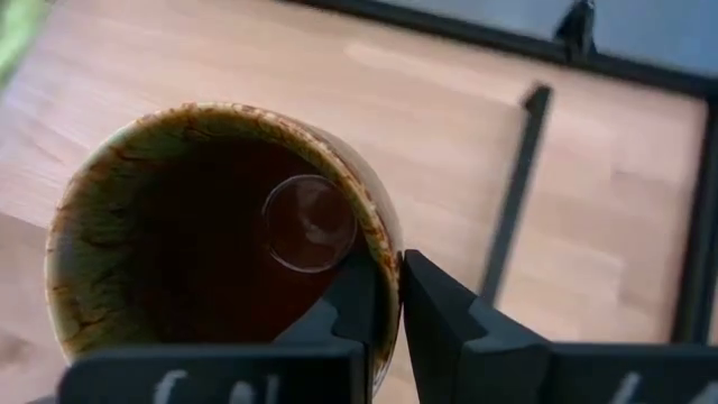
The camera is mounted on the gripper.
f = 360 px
1. If I'm looking through this camera, how far away is the brown-olive mug at column 214, row 237? [cm]
14.8 centimetres.
2. From the camera, how far is pixel column 637, row 236? [cm]
37.0 centimetres.
3. Let me know how far beyond pixel column 302, row 242 pixel column 665, row 131 sits along the viewing direction. [cm]
22.3 centimetres.
4. Is it pixel column 407, row 217 or pixel column 365, row 29 that's farther from the camera?
Pixel column 365, row 29.
